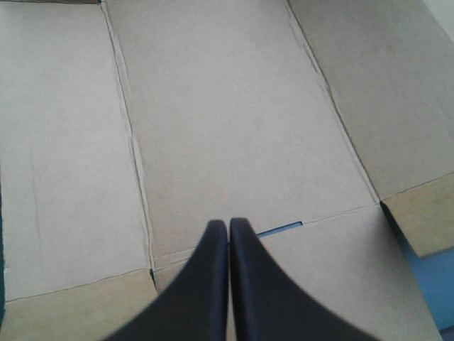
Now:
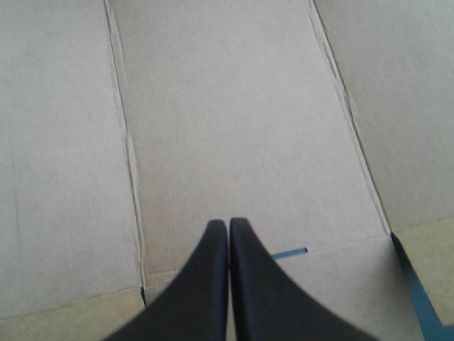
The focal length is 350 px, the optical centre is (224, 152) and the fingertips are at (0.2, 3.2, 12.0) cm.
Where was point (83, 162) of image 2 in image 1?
[94, 162]
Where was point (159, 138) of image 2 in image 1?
[161, 138]
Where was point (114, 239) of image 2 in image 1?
[124, 226]
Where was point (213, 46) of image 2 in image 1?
[206, 57]
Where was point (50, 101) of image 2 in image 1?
[64, 113]
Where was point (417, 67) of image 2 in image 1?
[388, 54]
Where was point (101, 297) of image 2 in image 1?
[113, 277]
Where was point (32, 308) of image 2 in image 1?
[50, 288]
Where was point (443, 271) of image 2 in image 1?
[424, 220]
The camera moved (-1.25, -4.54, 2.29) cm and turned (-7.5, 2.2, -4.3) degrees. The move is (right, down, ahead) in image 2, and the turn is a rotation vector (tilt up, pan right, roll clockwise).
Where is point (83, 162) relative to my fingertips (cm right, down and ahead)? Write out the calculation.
Same point in image 1: (94, 162)
Lens distortion: small
Corrected for the turn = (94, 162) rotated by (7.5, -2.2, 4.3) degrees = (79, 105)
Disparity in y = 105 - 162 = -57 px
Pixels from centre = 105 - 152 = -47 px
Depth = (focal length · move down - pixels from centre · move ahead) / disparity = (350 · (-4.54) - (-47) · 2.29) / (-57) = (-1589 - (-107.63)) / (-57) = -1481.37 / (-57) = 26.0 cm
Right of the camera = (x - centre x) · depth / focal length = (83 - 224) · 26.0 / 350 = -10.5 cm
Down from the camera = (y - centre y) · depth / focal length = (162 - 152) · 26.0 / 350 = 0.7 cm
Offset = (right, down, depth) - fingertips = (-10.5, 0.7, 26.0) - (0.2, 3.2, 12.0) = (-10.7, -2.5, 14.0) cm
Would the fingertips close on that exact spot? no
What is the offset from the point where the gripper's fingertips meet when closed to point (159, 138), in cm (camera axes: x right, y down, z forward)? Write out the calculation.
Same point in image 1: (161, 138)
Lens distortion: small
Corrected for the turn = (161, 138) rotated by (7.5, -2.2, 4.3) degrees = (149, 86)
Disparity in y = 86 - 138 = -52 px
Pixels from centre = 86 - 152 = -66 px
Depth = (focal length · move down - pixels from centre · move ahead) / disparity = (350 · (-4.54) - (-66) · 2.29) / (-52) = (-1589 - (-151.14)) / (-52) = -1437.86 / (-52) = 27.7 cm
Right of the camera = (x - centre x) · depth / focal length = (159 - 224) · 27.7 / 350 = -5.1 cm
Down from the camera = (y - centre y) · depth / focal length = (138 - 152) · 27.7 / 350 = -1.1 cm
Offset = (right, down, depth) - fingertips = (-5.1, -1.1, 27.7) - (0.2, 3.2, 12.0) = (-5.3, -4.3, 15.7) cm
Would the fingertips close on that exact spot? no
